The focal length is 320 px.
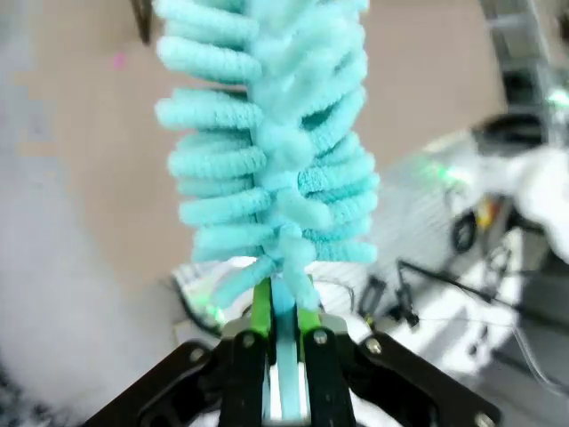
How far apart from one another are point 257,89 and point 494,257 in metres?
1.26

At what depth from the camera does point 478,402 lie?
71mm

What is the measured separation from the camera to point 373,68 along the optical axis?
2.130 ft

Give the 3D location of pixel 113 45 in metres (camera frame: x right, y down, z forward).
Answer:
(-0.296, -0.295, 0.440)

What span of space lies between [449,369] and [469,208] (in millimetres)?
616

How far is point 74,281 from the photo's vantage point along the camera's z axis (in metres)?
1.26

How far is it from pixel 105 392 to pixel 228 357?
1866 mm

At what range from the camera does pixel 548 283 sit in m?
2.69

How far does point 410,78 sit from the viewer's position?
694 millimetres

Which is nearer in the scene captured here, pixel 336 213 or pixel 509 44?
pixel 336 213

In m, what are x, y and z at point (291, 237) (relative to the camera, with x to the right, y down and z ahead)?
(0.002, 0.006, 0.113)

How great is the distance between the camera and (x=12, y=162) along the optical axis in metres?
1.06

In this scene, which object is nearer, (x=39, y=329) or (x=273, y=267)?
(x=273, y=267)

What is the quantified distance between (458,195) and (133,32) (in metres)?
1.02

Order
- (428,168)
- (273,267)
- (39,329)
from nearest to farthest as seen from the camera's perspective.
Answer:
(273,267) → (428,168) → (39,329)

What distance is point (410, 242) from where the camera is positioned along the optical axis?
987 millimetres

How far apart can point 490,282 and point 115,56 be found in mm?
1361

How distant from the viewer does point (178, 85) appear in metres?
0.50

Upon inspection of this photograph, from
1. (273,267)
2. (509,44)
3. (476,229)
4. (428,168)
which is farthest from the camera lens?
(509,44)

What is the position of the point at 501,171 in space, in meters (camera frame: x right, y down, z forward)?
(0.639, -0.141, 0.804)

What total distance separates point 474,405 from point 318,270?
0.80 m

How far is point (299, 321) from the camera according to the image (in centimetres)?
11.5

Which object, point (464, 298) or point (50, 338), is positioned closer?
point (464, 298)
